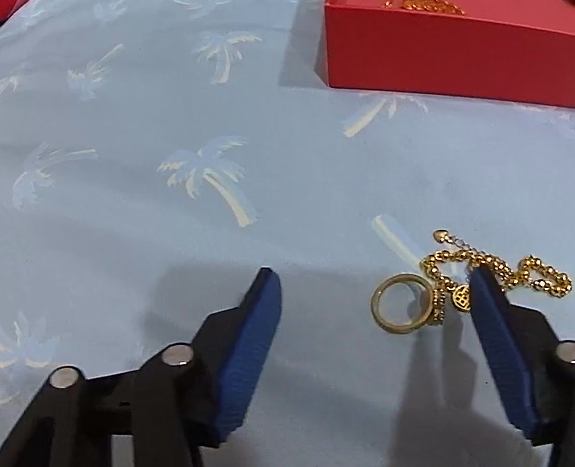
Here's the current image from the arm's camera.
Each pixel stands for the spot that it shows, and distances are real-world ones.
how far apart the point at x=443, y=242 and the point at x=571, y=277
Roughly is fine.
Somewhere around 5 centimetres.
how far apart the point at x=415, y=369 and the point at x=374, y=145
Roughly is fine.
Somewhere around 9 centimetres.
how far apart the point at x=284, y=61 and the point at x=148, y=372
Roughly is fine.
Somewhere around 18 centimetres.
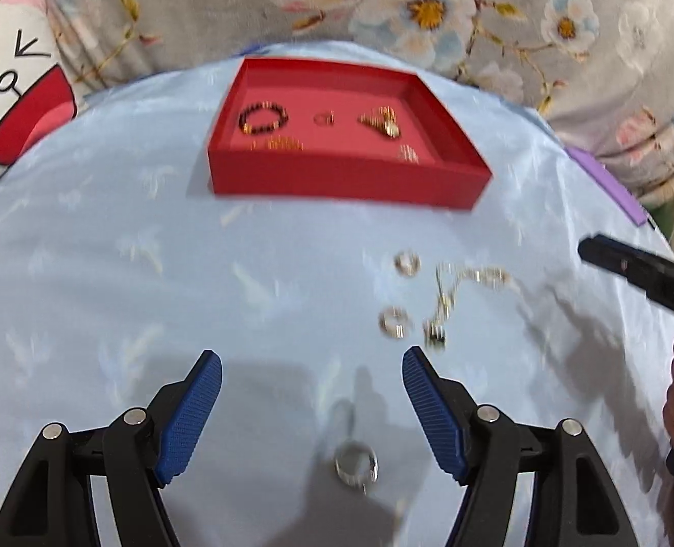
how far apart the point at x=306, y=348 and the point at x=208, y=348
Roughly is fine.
Somewhere around 5 centimetres.
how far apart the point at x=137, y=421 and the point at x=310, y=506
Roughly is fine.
Somewhere around 9 centimetres.
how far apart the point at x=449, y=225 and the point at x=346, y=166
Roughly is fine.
Somewhere around 11 centimetres.
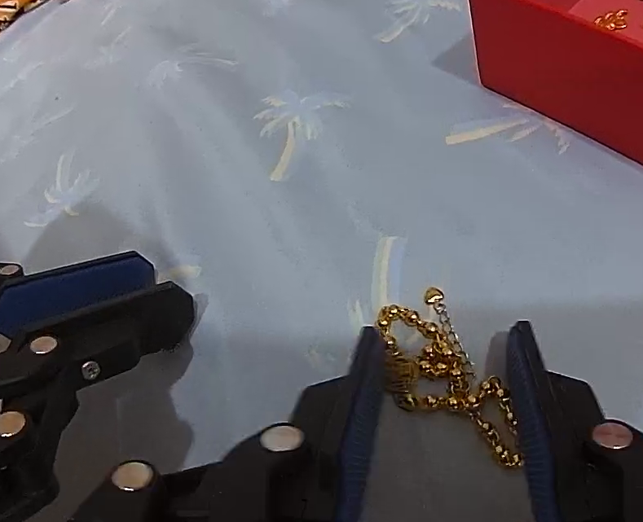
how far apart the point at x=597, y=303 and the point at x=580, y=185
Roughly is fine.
Somewhere around 4 centimetres.
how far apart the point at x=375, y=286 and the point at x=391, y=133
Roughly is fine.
Somewhere around 6 centimetres.
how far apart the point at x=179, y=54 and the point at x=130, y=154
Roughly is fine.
Somewhere around 8 centimetres.
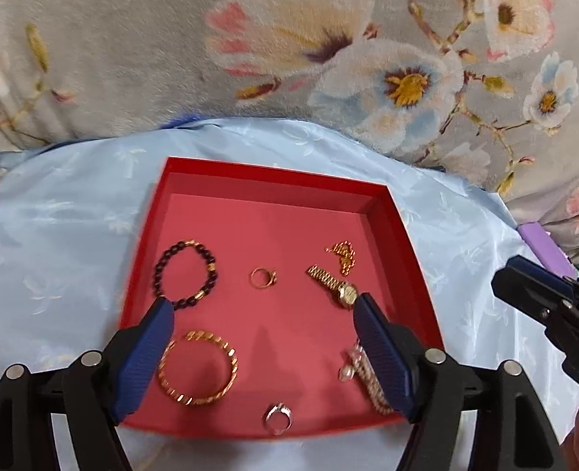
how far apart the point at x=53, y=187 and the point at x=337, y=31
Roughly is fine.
Somewhere around 37 centimetres.
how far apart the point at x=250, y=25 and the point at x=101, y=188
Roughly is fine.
Somewhere around 24 centimetres.
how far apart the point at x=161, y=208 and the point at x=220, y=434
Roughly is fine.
Somewhere around 20 centimetres.
